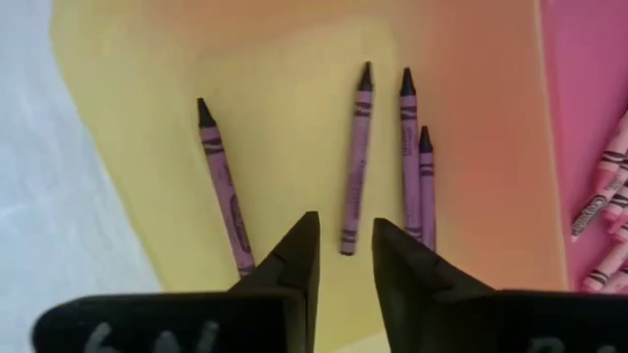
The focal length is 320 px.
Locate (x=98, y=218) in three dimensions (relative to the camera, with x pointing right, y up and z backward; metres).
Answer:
(-0.111, -0.021, -0.162)

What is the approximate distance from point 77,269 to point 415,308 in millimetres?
172

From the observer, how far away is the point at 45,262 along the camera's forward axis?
0.16 metres

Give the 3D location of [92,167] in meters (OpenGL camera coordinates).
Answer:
(-0.112, 0.006, -0.159)

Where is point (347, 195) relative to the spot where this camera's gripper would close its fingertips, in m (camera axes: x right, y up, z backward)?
(0.006, 0.010, -0.054)

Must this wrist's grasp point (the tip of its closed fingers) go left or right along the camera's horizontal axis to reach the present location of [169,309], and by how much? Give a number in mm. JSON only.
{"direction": "left", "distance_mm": 27}

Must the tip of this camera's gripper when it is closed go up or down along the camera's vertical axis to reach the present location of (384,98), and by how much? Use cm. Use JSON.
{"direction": "up", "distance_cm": 5.8}

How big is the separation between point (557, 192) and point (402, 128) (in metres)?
0.10

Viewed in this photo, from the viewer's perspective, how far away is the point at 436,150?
0.16 meters

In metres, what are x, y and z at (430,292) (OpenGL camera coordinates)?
(0.023, -0.022, -0.062)

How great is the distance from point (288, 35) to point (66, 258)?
15.7 cm

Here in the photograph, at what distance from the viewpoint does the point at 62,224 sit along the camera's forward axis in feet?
0.52

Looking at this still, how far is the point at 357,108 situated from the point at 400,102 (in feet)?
0.07

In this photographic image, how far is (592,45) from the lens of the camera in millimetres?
172

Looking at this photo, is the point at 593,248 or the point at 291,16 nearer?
the point at 291,16

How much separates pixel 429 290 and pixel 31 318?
19.8 centimetres

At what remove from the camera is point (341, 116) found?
6.22 inches

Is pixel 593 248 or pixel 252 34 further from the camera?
pixel 593 248

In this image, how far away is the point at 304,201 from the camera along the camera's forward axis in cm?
16.3

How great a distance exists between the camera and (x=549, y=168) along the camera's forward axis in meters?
0.18

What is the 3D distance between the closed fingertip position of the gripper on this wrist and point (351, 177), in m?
0.06

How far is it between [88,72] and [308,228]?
138 millimetres

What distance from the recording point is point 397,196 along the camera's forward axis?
169mm

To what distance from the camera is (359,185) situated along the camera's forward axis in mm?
160
